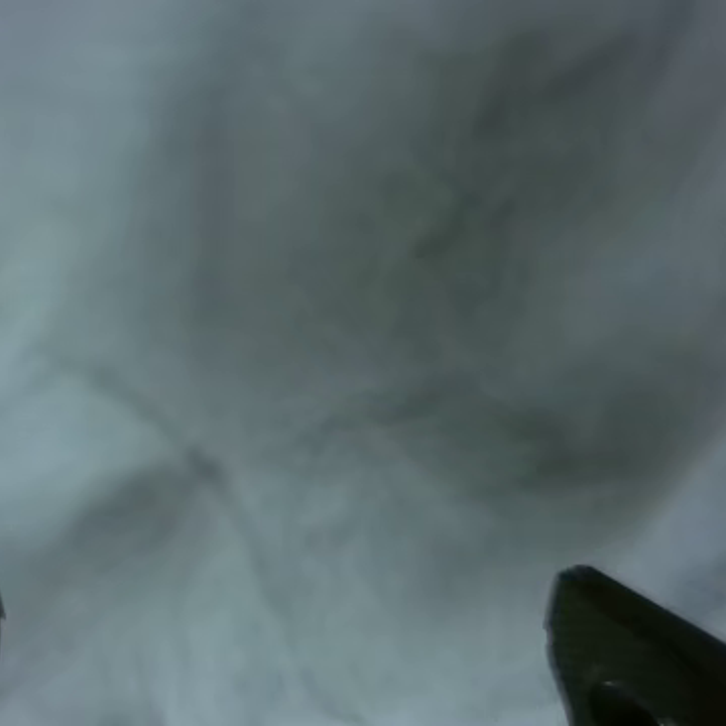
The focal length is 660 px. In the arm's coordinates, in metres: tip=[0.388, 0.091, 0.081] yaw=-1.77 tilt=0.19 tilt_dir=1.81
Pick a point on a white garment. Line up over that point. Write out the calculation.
White garment: pixel (275, 315)
Where the gripper would land: (330, 333)
Gap right in the image ≈ -0.015 m
Gap up in the image ≈ 0.004 m
Image right, in the arm's axes = (cos(yaw), sin(yaw)) = (cos(-1.77), sin(-1.77)) = (-0.198, -0.980)
Image up, in the arm's axes = (-sin(yaw), cos(yaw)) = (0.980, -0.198)
Move = gap right × image right + gap up × image up = -0.015 × (-0.198, -0.980) + 0.004 × (0.980, -0.198) = (0.007, 0.014) m
New position = tip + move = (0.388, 0.091) + (0.007, 0.014) = (0.395, 0.105) m
Length of the move = √(0.007² + 0.014²) = 0.016 m
Lined up before moving (within 0.02 m)? 0.016 < 0.02, so yes
